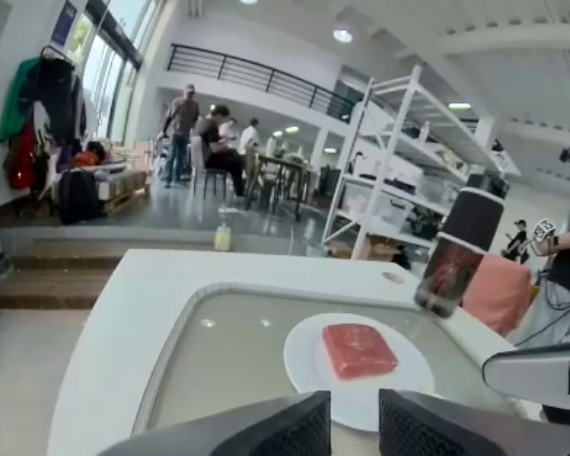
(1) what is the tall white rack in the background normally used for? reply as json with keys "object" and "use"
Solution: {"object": "shelving rack", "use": "storing and organizing items"}
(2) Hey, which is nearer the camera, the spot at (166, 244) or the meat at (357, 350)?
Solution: It's the meat at (357, 350).
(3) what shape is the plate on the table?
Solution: round
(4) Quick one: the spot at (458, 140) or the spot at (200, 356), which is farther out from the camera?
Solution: The spot at (458, 140) is the farther one.
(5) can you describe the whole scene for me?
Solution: a gripper is reaching over a white-edged table with a plate holding a reddish block that looks like raw meat. behind it is a bright, open indoor space with people gathered around a table, a white shelving rack, and clothes hanging by tall windows. there's also a railing along an upper level.
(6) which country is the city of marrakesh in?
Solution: marrakesh is in morocco.
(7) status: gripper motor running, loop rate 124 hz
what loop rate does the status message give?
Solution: 124 hz
